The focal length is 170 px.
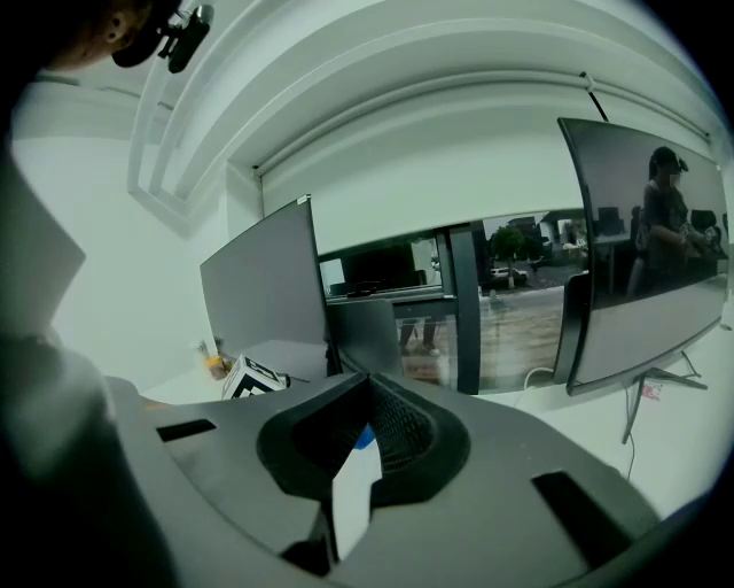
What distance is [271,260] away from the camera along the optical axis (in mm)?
320

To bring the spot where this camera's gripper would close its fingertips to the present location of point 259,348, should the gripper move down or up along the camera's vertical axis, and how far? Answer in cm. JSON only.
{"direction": "down", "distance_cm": 10.0}

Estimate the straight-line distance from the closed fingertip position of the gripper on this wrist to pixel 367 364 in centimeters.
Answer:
31.1

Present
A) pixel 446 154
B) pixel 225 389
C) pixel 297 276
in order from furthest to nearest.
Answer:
1. pixel 446 154
2. pixel 297 276
3. pixel 225 389

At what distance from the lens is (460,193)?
1.646ft

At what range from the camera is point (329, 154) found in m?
0.660

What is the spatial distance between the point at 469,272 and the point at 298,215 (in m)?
0.555

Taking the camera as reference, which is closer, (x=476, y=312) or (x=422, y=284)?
(x=476, y=312)

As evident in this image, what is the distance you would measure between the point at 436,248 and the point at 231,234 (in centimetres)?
95.7

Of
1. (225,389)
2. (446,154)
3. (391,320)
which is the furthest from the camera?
(446,154)

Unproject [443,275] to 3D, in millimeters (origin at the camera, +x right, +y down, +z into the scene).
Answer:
(283, -53, 622)

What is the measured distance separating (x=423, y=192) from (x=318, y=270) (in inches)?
19.41

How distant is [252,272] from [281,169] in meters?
0.780

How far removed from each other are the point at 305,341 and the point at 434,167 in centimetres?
66.9

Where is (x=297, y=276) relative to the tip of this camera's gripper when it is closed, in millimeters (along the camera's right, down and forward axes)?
(-119, -76, 191)

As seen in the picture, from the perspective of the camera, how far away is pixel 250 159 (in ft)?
2.378

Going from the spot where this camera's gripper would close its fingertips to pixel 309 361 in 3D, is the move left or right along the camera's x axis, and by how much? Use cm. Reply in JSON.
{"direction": "left", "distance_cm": 11.0}

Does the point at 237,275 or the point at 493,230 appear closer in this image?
the point at 237,275

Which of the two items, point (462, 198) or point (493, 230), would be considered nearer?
point (462, 198)

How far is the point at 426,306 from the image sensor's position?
667 mm

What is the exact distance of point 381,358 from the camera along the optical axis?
14.74 inches

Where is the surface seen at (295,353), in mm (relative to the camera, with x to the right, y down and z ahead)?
(-151, 133, 333)

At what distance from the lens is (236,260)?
38.1 centimetres

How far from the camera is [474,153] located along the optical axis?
1.485 feet

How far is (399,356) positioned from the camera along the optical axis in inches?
14.08

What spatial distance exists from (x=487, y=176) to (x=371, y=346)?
64.7cm

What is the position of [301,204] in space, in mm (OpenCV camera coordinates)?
(-116, -146, 273)
